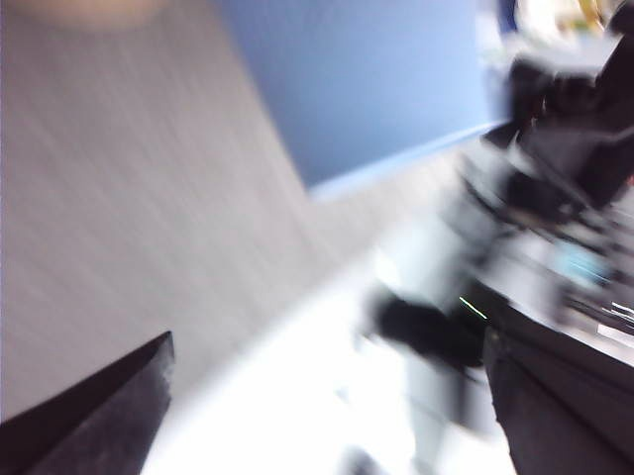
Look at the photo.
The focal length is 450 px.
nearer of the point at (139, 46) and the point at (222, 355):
The point at (139, 46).
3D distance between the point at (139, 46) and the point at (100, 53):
2 cm.
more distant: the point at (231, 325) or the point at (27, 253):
The point at (231, 325).
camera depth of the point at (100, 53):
21 cm.
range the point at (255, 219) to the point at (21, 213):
15 cm.
